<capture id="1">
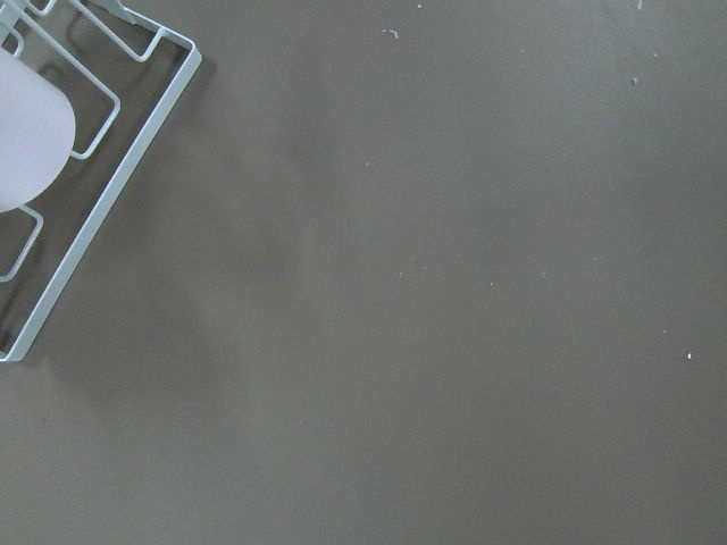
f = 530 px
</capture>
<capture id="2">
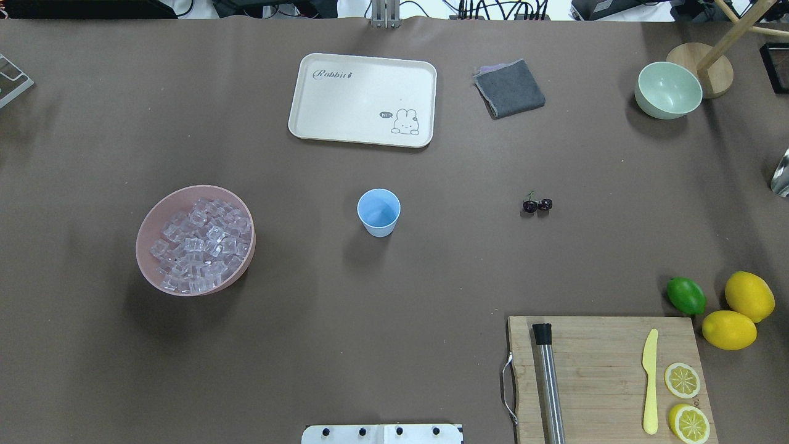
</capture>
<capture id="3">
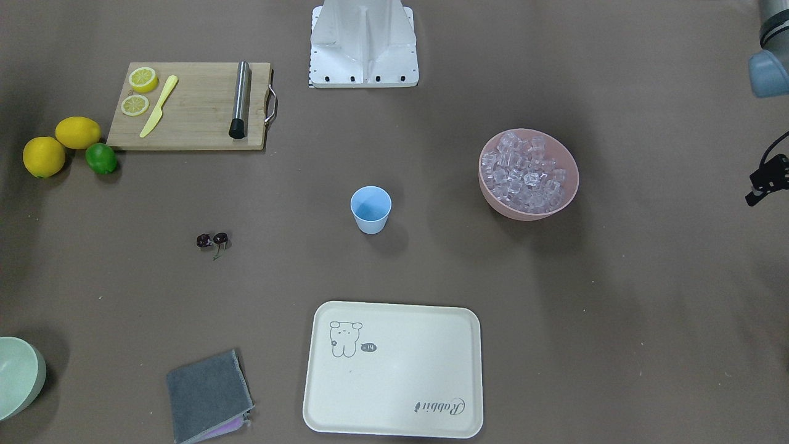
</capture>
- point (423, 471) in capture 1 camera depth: 30.7 centimeters
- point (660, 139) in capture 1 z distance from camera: 33.6 centimeters
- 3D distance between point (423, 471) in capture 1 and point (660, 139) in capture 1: 25.5 centimeters
